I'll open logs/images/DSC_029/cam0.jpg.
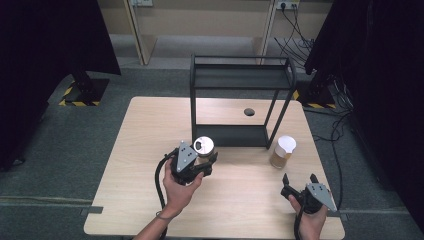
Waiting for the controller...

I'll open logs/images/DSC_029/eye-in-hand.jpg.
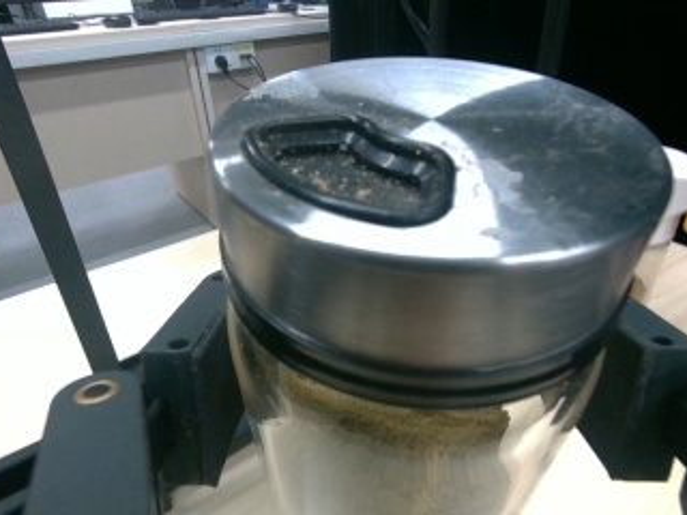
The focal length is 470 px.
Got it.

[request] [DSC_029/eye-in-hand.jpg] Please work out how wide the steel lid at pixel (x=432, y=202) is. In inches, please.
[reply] 2.0 in
